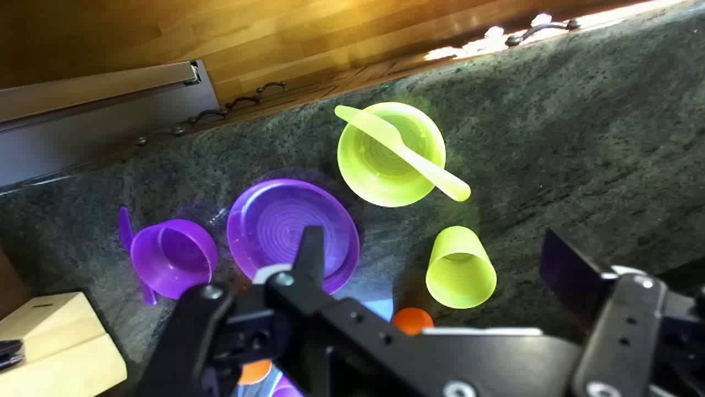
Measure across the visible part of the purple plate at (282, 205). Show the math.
Real size ≈ 18.4 cm
Opposite edges: (227, 221), (359, 244)
Size in pixels = √((359 - 227)² + (244 - 221)²) = 134 px
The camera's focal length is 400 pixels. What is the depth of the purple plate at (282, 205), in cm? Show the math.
Distance = focal length × real size / size in pixels = 400 × 18.4 / 134 = 54.9 cm
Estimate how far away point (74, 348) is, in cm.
64.2
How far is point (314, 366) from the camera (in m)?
0.097
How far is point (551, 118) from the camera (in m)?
0.447
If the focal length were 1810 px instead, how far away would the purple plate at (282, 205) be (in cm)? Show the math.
Distance = focal length × real size / size in pixels = 1810 × 18.4 / 134 = 248.5 cm
